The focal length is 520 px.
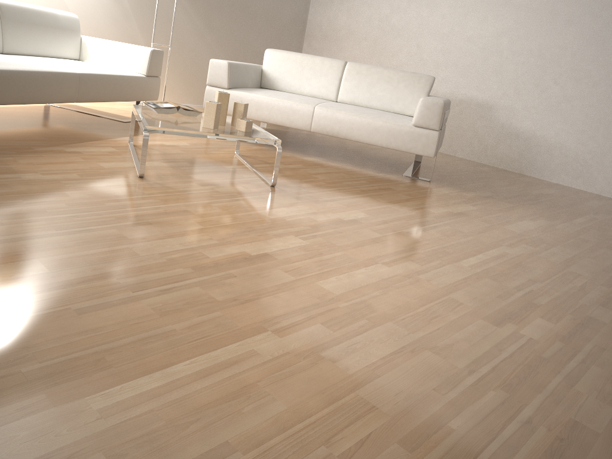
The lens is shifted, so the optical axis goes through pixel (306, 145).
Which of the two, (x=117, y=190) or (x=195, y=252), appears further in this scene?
(x=117, y=190)

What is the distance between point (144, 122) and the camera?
2563 mm

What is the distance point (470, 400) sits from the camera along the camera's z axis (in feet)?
3.83

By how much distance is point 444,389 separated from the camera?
1191 millimetres

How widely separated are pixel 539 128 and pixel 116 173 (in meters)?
3.79

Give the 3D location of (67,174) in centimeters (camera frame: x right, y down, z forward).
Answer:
(-107, 13, 235)

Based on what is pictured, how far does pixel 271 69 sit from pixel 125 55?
1.20 metres

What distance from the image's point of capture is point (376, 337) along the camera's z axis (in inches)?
54.1

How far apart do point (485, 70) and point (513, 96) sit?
15.0 inches

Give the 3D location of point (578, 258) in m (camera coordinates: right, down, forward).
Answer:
(1.27, 0.52, 2.43)

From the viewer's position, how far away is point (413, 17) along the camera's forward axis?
18.5 ft

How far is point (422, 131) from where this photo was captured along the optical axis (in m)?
3.53

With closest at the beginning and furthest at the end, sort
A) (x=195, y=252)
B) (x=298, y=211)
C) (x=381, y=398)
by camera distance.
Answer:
(x=381, y=398)
(x=195, y=252)
(x=298, y=211)

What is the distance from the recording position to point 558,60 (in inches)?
183

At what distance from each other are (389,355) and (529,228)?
1.85m

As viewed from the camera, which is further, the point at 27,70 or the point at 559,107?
the point at 559,107

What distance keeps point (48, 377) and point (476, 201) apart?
277cm

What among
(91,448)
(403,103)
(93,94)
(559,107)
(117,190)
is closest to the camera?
(91,448)

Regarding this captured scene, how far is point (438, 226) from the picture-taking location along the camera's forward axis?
2562 mm

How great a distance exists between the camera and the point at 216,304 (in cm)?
140

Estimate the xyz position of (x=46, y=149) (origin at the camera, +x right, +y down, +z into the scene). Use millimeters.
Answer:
(-1351, 21, 2729)

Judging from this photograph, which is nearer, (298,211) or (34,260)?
(34,260)

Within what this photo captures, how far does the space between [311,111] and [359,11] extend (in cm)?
277
